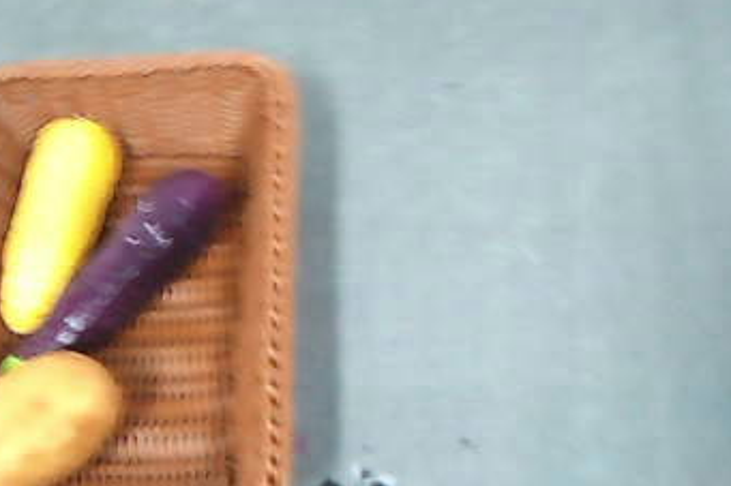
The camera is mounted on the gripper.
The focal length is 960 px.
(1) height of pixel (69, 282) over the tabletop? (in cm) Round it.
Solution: 4 cm
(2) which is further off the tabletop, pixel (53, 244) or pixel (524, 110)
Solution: pixel (53, 244)
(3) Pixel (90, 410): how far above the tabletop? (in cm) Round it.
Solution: 6 cm
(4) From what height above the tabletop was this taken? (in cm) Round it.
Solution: 48 cm
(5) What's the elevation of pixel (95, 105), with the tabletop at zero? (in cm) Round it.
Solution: 4 cm
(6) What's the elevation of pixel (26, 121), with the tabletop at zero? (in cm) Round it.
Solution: 4 cm
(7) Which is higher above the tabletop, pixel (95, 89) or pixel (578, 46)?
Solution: pixel (95, 89)
